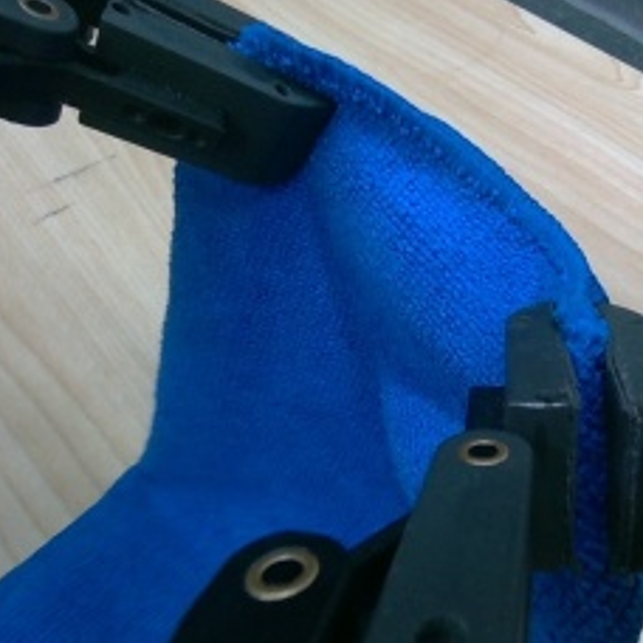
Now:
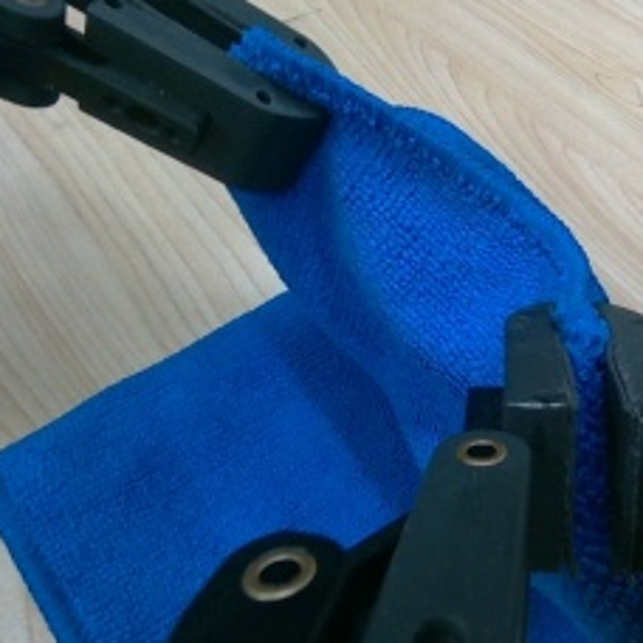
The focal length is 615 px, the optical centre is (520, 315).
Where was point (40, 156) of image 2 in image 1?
out of view
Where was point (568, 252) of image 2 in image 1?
on the gripper
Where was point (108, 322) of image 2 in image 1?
out of view
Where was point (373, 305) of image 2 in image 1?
moved
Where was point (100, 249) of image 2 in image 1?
out of view
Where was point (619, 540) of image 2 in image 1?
on the gripper
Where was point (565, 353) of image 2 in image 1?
on the gripper
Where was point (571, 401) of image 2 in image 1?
on the gripper
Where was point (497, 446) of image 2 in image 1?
on the gripper
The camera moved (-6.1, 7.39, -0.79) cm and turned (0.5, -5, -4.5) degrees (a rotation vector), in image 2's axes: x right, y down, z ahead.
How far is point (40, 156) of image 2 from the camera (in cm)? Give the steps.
Match in image 1: out of view, so can't triangulate
Estimated depth ≈ 25.5 cm
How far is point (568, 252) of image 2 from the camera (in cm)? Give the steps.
Match in image 1: it moves with the camera, so can't triangulate
Estimated depth ≈ 9.9 cm
